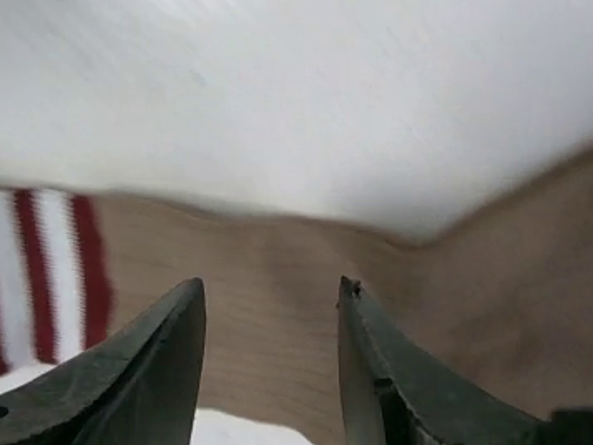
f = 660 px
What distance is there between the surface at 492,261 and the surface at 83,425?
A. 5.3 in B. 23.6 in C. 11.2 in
A. 5.3 in
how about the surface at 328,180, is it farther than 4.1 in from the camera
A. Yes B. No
A. Yes
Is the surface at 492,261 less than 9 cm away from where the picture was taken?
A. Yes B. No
B. No
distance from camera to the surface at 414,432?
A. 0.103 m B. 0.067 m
B. 0.067 m
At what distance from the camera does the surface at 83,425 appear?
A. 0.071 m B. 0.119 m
A. 0.071 m
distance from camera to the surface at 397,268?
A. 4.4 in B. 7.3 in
B. 7.3 in
